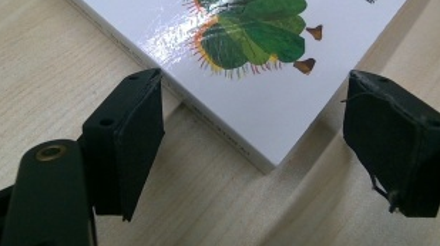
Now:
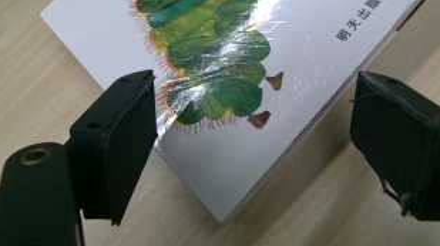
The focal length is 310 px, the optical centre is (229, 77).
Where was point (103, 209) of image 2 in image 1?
on the gripper
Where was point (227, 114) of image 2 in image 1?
moved
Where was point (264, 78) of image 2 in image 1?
moved
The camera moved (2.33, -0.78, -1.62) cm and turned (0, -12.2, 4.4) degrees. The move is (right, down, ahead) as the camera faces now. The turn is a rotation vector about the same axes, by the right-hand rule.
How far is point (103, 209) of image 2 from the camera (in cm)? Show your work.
Same point in image 1: it moves with the camera, so can't triangulate
Estimated depth ≈ 6.7 cm
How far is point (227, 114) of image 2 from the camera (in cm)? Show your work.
Same point in image 1: it moved, so can't triangulate
Estimated depth ≈ 9.3 cm
